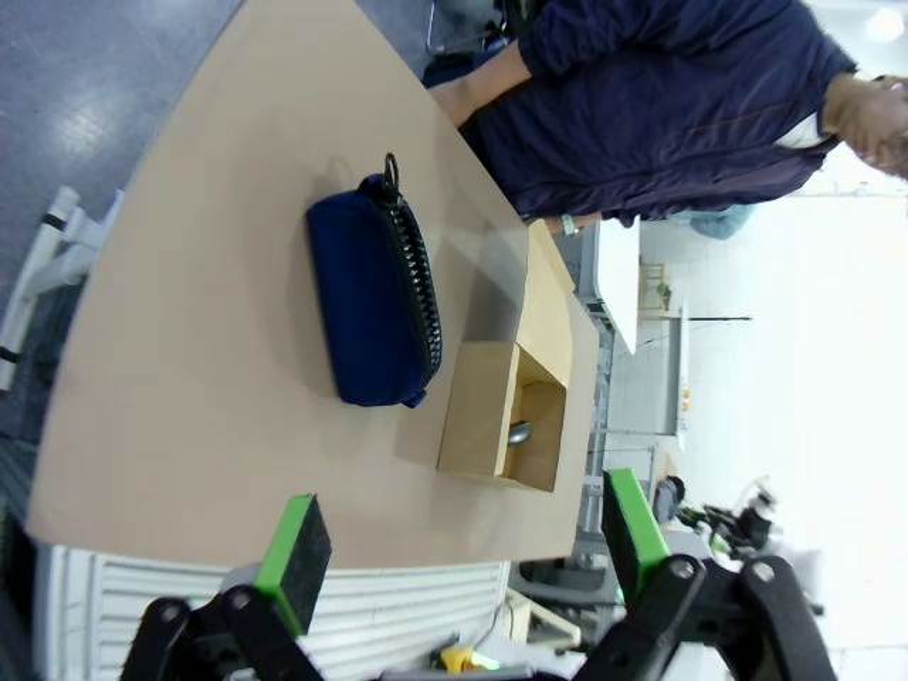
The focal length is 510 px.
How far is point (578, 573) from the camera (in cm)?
285.5
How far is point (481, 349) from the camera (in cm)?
69.8
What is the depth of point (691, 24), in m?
0.56
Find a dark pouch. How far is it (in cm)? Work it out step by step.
Pixel: (379, 308)
Endpoints: (356, 190), (397, 403)
Apparent span = sqrt((397 - 356)**2 + (403 - 190)**2) = 217 px
Real span ~ 20.2 cm
Depth = focal length * real span / apparent span = 510 * 20.2 / 217 = 47.5 cm
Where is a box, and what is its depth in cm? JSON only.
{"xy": [505, 383], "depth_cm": 66.2}
